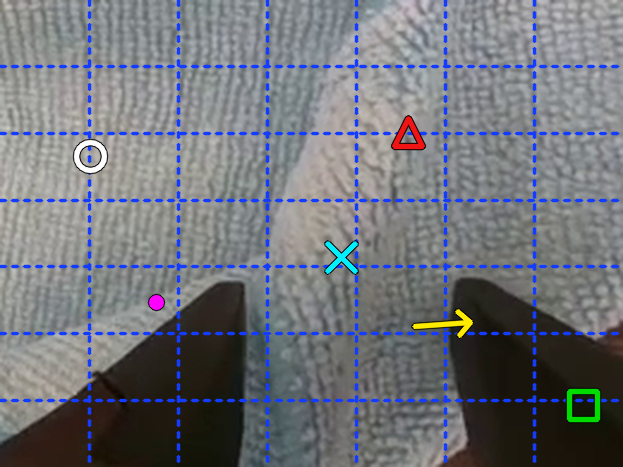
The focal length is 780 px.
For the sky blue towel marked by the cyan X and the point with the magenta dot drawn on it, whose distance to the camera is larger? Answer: The point with the magenta dot drawn on it.
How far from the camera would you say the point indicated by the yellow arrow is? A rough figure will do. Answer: Approx. 0.10 m.
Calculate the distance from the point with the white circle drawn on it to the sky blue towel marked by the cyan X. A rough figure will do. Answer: Approx. 0.05 m.
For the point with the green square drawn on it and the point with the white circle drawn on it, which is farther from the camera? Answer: The point with the white circle drawn on it.
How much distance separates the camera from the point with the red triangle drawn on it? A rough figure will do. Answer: Approx. 0.11 m.
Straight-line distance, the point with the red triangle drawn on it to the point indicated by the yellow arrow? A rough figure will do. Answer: Approx. 0.03 m.
